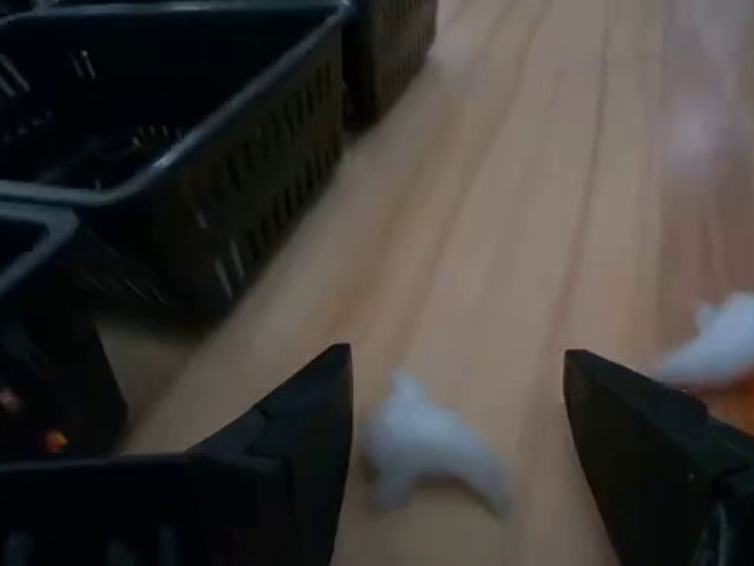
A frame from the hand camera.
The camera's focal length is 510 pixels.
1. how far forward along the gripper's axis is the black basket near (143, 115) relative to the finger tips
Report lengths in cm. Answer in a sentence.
For the fingertips to be even with the black basket near (143, 115), the arm must advance 13 cm.
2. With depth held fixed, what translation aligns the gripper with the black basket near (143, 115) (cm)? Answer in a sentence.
Lining the jaws up with the black basket near (143, 115) requires a translation of 14 cm to the left and 5 cm up.
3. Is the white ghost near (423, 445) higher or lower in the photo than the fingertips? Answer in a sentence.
The white ghost near (423, 445) is lower in the photo.
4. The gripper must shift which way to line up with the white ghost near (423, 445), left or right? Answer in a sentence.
Horizontally, the white ghost near (423, 445) is offset from the gripper to the left.
